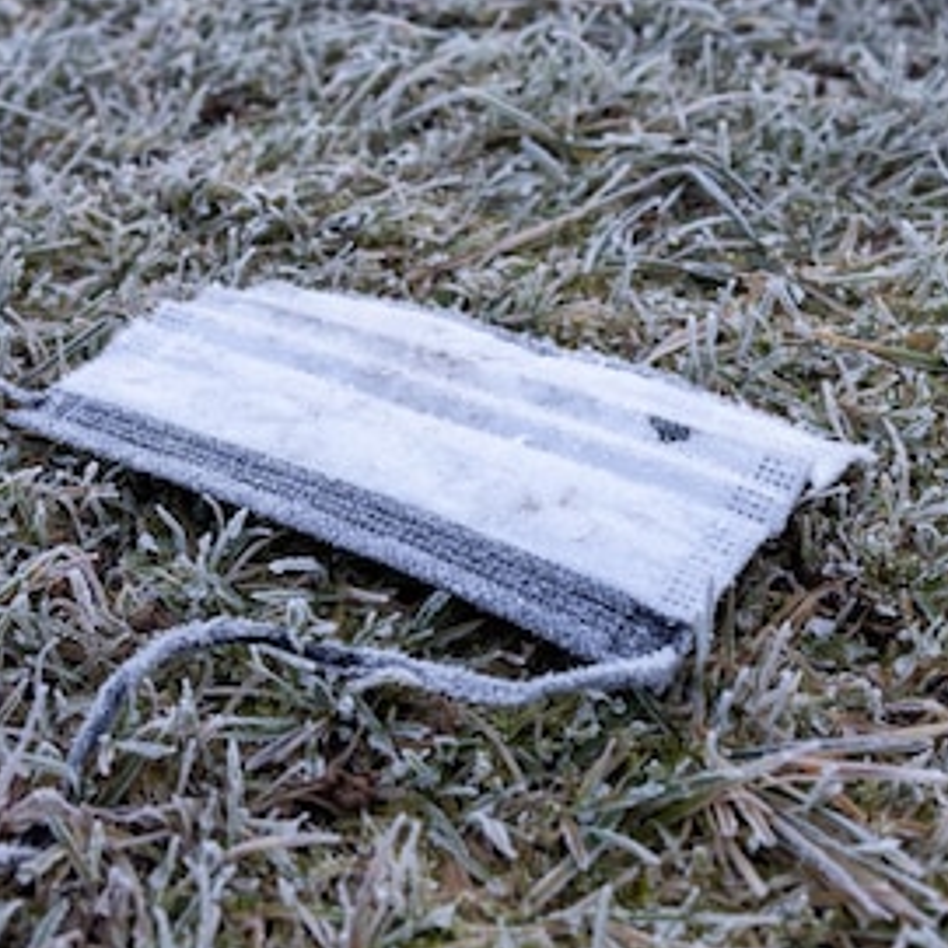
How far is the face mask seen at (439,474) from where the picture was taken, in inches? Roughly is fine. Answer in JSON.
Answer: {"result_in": 13}
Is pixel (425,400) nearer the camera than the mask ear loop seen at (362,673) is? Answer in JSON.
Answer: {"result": false}
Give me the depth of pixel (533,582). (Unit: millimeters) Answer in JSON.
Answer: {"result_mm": 318}
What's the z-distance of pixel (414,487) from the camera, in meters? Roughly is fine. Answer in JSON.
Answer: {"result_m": 0.34}
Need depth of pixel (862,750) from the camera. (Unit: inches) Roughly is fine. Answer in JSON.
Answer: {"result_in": 12}
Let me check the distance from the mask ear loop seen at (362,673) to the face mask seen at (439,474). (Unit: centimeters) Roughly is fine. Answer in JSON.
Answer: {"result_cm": 5}
